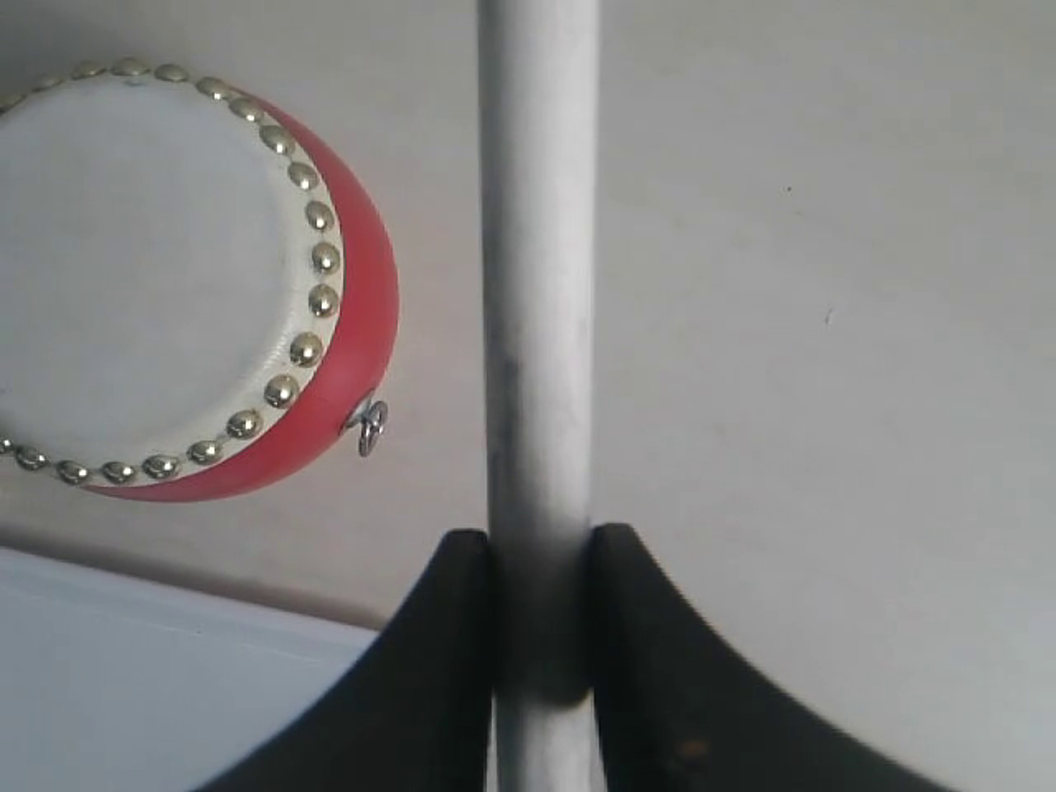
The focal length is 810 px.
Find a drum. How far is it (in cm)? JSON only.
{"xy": [200, 309], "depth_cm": 22.3}
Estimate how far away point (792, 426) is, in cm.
32.4
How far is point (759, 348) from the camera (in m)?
0.327
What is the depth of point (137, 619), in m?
0.320
